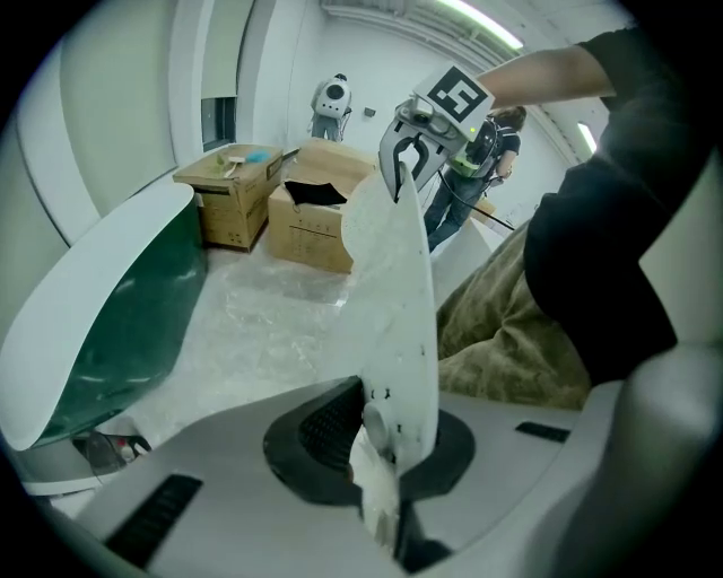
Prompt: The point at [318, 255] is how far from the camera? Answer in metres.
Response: 1.154 m

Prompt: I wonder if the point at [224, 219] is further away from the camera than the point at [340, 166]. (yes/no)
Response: no

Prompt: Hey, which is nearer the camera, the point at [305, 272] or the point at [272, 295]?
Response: the point at [272, 295]

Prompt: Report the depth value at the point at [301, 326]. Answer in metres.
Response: 0.958 m

